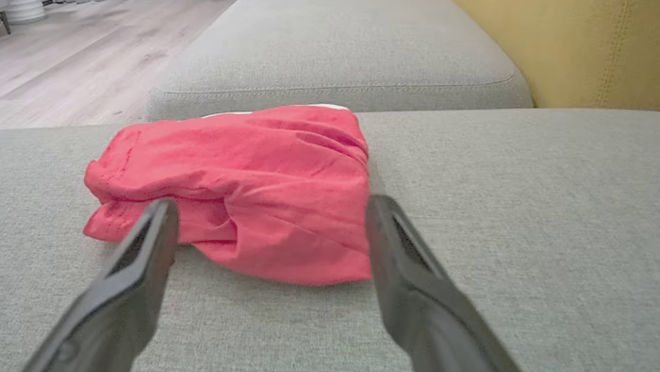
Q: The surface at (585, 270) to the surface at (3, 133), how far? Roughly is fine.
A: 529 mm
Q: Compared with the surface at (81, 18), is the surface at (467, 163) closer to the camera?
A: yes
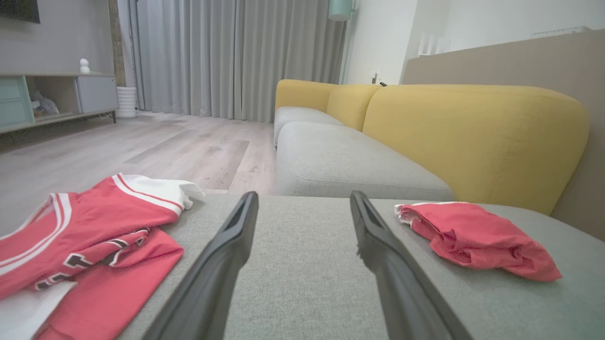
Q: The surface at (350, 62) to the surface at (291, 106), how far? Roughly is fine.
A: 1112 mm
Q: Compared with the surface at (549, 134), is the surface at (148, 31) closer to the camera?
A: no
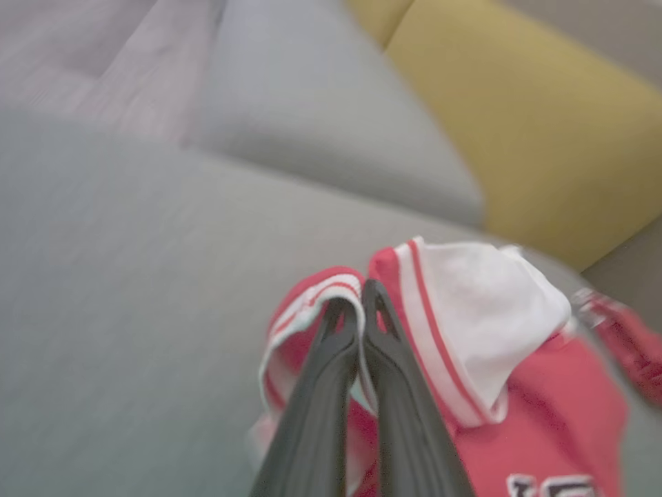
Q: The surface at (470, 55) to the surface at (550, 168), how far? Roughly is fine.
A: 434 mm
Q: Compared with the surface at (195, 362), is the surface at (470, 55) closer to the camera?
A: no
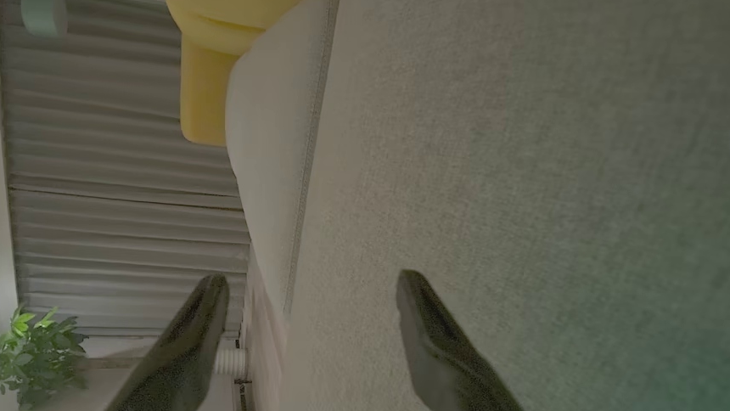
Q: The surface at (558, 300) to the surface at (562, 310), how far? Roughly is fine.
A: 3 mm
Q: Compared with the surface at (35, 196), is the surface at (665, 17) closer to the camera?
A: yes
